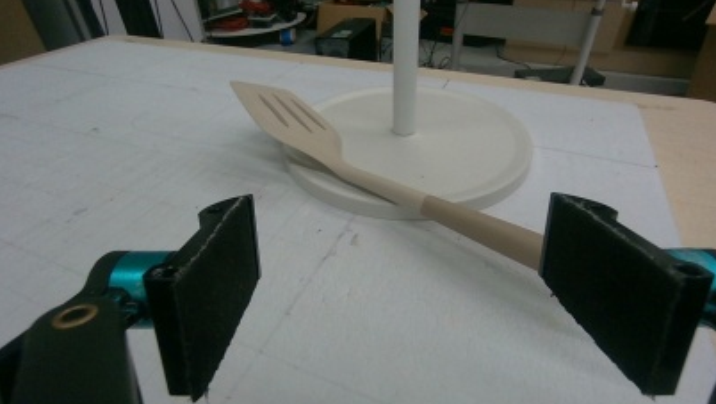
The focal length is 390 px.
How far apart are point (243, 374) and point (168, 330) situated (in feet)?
0.411

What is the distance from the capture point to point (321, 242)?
0.795ft

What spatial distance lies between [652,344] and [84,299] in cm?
9.6

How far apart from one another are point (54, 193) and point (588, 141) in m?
0.436

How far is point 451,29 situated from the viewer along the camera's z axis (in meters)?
2.729

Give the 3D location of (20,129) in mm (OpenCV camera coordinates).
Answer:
(-338, -73, 386)

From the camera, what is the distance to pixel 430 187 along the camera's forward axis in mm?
268

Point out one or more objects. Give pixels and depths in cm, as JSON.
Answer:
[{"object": "spatula handle", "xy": [490, 232], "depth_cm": 20.8}]

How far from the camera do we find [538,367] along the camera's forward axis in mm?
174

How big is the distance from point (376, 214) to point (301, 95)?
231mm

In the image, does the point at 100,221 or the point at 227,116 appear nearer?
the point at 100,221

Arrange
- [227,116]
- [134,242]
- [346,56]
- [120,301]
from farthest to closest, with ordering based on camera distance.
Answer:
[346,56], [227,116], [134,242], [120,301]

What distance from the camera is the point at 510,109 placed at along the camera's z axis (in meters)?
0.388

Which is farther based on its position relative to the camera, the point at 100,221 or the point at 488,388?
the point at 100,221

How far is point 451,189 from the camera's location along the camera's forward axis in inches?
10.48

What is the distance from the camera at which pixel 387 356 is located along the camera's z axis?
0.590 feet

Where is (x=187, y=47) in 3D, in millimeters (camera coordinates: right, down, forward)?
(-267, -243, 606)

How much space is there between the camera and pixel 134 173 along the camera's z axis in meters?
0.313
